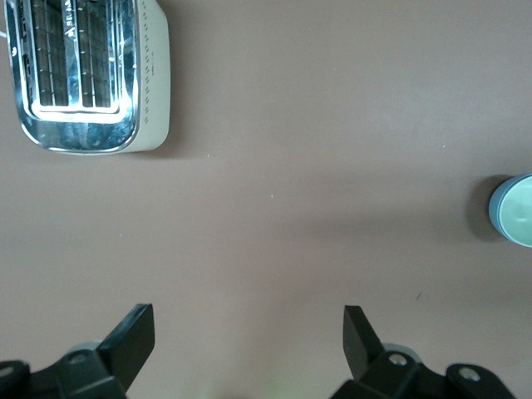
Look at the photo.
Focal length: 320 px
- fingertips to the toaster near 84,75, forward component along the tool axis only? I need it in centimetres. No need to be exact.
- Only counting the approach direction, the toaster near 84,75 is forward of the fingertip plane by 27 centimetres.
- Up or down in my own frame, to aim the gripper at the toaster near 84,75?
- For pointing at the toaster near 84,75, the required vertical shift in the gripper's frame is up.
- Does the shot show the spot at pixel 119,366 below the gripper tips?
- Yes.
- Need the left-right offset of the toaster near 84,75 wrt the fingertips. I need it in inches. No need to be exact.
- Centering the tool tip on the toaster near 84,75 calls for a sideways translation of 9 inches left.
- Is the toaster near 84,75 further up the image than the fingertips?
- Yes.
